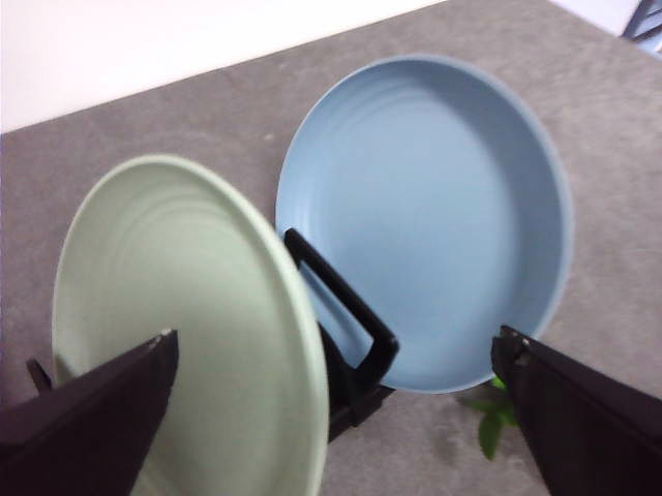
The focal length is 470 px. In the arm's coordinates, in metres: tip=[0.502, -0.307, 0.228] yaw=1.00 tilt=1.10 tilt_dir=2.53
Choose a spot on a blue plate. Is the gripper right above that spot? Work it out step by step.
Blue plate: at (421, 178)
Spot straight below the gripper: (330, 393)
Gap right in the picture: about 0.059 m
Gap up in the picture: about 0.167 m
Picture right, in the arm's axes = (cos(yaw), sin(yaw)) = (cos(1.00), sin(1.00)) = (0.540, 0.841)
Picture up, in the arm's axes = (-sin(yaw), cos(yaw)) = (-0.841, 0.540)
Move = gap right * picture right + gap up * picture up = 0.059 * (0.540, 0.841) + 0.167 * (-0.841, 0.540) = (-0.109, 0.140) m
Goal = tip + move = (0.502, -0.307) + (-0.109, 0.140) = (0.393, -0.167) m
Distance to move = sqrt((-0.109)^2 + 0.140^2) = 0.177 m
Lined up (within 0.02 m)? 0.177 >= 0.02, so no
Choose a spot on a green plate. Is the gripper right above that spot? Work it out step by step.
Green plate: at (169, 248)
Spot straight below the gripper: (330, 393)
Gap right in the picture: about -0.075 m
Gap up in the picture: about 0.079 m
Picture right, in the arm's axes = (cos(yaw), sin(yaw)) = (cos(1.00), sin(1.00)) = (0.540, 0.841)
Picture up, in the arm's axes = (-sin(yaw), cos(yaw)) = (-0.841, 0.540)
Move = gap right * picture right + gap up * picture up = -0.075 * (0.540, 0.841) + 0.079 * (-0.841, 0.540) = (-0.107, -0.020) m
Goal = tip + move = (0.502, -0.307) + (-0.107, -0.020) = (0.395, -0.327) m
Distance to move = sqrt((-0.107)^2 + (-0.020)^2) = 0.109 m
Lined up (within 0.02 m)? 0.109 >= 0.02, so no
